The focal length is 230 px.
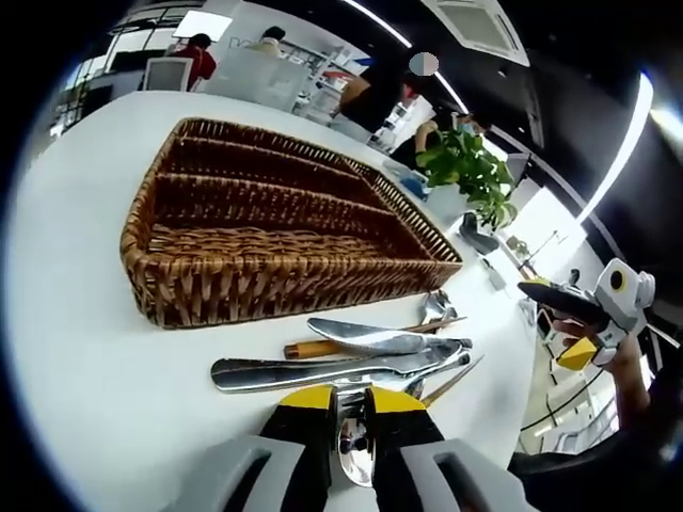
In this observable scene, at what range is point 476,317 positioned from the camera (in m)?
0.325

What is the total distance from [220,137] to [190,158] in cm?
8.3

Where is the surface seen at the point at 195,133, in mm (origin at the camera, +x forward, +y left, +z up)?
(187, 197, 177)

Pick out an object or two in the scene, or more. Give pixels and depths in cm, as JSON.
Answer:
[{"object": "brown woven wicker tray", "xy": [256, 229], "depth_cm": 17.5}, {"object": "silver spoon", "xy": [354, 453], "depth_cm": 9.2}]

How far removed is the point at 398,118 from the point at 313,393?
6.186 m

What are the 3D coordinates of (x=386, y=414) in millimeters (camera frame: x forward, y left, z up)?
(74, -13, -53)

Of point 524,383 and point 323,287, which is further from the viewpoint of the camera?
point 524,383

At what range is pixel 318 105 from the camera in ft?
6.765

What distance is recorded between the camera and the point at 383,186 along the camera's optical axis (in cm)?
38.9

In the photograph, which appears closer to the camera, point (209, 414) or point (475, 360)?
point (209, 414)

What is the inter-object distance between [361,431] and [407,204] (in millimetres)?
337

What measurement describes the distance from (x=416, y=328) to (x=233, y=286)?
16.1 centimetres

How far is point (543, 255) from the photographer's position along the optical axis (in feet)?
8.580

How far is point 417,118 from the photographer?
4.735 m

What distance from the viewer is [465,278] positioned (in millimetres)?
419

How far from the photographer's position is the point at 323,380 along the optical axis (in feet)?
0.421

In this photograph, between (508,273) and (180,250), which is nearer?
(180,250)

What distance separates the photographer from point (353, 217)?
0.230m
